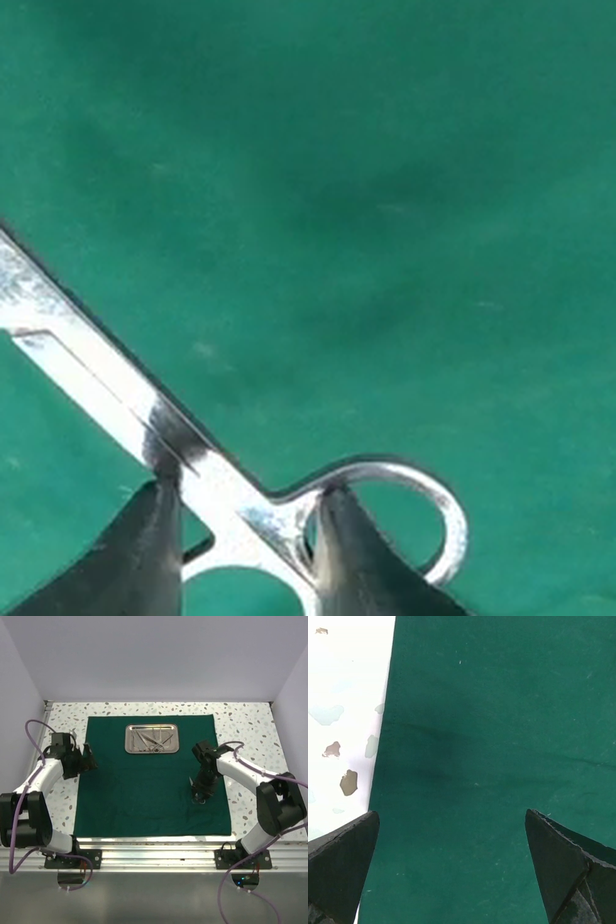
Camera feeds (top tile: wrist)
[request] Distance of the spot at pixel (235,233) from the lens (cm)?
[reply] About 16.4cm.
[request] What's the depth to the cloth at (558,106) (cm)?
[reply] About 14.6cm from the camera.
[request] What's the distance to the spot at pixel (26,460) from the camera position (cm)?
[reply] About 20.8cm from the camera.
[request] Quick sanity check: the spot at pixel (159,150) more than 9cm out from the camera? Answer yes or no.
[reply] yes
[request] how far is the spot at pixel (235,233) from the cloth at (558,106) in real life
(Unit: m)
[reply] About 0.055m.
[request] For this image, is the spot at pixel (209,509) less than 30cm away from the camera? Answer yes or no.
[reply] yes
